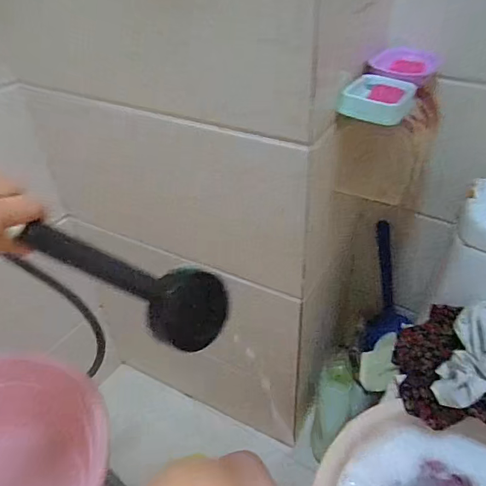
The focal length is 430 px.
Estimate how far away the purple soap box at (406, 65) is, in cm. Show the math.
Edge pixels: (370, 58), (436, 71)
Real size ~ 11.3 cm
Size in pixels = sqrt((436 - 370)**2 + (71 - 58)**2) = 67 px
Distance from the camera = focal length * real size / size in pixels = 430 * 11.3 / 67 = 72.5 cm
